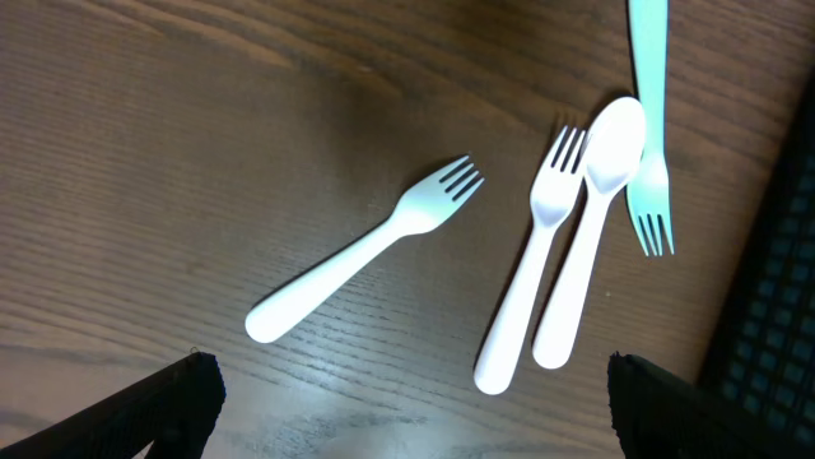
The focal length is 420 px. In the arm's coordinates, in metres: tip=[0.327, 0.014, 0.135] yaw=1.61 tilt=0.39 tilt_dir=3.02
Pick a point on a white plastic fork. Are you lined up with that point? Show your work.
White plastic fork: at (555, 186)
Where the gripper would land: (391, 271)
Offset right in the image ≈ 0.094 m
Offset up in the image ≈ 0.049 m
Image right, in the arm's axes = (cos(yaw), sin(yaw)) = (cos(1.61), sin(1.61)) = (-0.039, 0.999)
Image up, in the arm's axes = (-sin(yaw), cos(yaw)) = (-0.999, -0.039)
Move = offset right · image right + offset up · image up = 0.094 · (-0.039, 0.999) + 0.049 · (-0.999, -0.039) = (-0.053, 0.092) m
Goal = tip + move = (0.327, 0.014) + (-0.053, 0.092) = (0.274, 0.106) m
Length of the move = √((-0.053)² + 0.092²) = 0.106 m
Lined up (within 0.02 m)? 0.106 ≥ 0.02, so no
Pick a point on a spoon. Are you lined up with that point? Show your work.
Spoon: at (615, 135)
Where the gripper would land: (391, 271)
Offset right in the image ≈ 0.125 m
Offset up in the image ≈ 0.078 m
Image right, in the arm's axes = (cos(yaw), sin(yaw)) = (cos(1.61), sin(1.61)) = (-0.039, 0.999)
Image up, in the arm's axes = (-sin(yaw), cos(yaw)) = (-0.999, -0.039)
Move = offset right · image right + offset up · image up = 0.125 · (-0.039, 0.999) + 0.078 · (-0.999, -0.039) = (-0.083, 0.122) m
Goal = tip + move = (0.327, 0.014) + (-0.083, 0.122) = (0.244, 0.136) m
Length of the move = √((-0.083)² + 0.122²) = 0.148 m
Lined up (within 0.02 m)? 0.148 ≥ 0.02, so no
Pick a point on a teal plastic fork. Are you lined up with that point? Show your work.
Teal plastic fork: at (646, 191)
Where the gripper would land: (391, 271)
Offset right in the image ≈ 0.148 m
Offset up in the image ≈ 0.047 m
Image right, in the arm's axes = (cos(yaw), sin(yaw)) = (cos(1.61), sin(1.61)) = (-0.039, 0.999)
Image up, in the arm's axes = (-sin(yaw), cos(yaw)) = (-0.999, -0.039)
Move = offset right · image right + offset up · image up = 0.148 · (-0.039, 0.999) + 0.047 · (-0.999, -0.039) = (-0.053, 0.146) m
Goal = tip + move = (0.327, 0.014) + (-0.053, 0.146) = (0.274, 0.160) m
Length of the move = √((-0.053)² + 0.146²) = 0.155 m
Lined up (within 0.02 m)? 0.155 ≥ 0.02, so no
